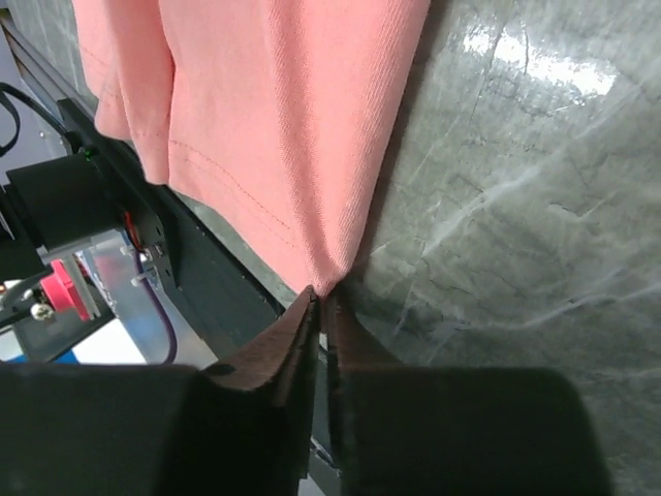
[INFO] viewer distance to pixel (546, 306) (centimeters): 9
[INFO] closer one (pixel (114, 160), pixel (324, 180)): pixel (324, 180)
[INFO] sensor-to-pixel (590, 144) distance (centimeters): 7
